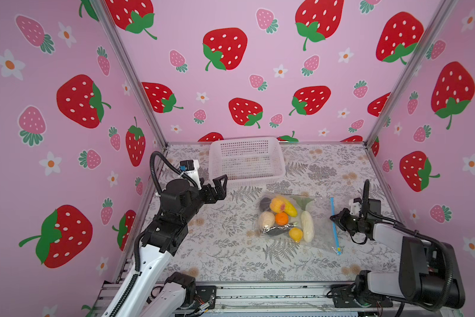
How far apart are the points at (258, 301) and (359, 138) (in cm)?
100.9
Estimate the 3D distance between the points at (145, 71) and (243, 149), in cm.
56.9
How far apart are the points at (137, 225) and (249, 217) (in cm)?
51.5
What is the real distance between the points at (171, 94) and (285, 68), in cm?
55.0
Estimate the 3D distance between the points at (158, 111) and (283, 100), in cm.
63.5
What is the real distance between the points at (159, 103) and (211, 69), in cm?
33.6
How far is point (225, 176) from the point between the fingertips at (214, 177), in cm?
5.2
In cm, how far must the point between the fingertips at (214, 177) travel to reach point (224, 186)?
7.2
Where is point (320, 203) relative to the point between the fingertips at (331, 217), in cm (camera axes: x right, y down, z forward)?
-2.6, -5.2, 6.5
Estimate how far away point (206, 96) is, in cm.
106.0
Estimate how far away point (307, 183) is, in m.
1.067
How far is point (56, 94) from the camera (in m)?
0.602
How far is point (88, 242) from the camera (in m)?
0.715
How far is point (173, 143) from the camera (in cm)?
126.8
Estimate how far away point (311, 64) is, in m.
0.936
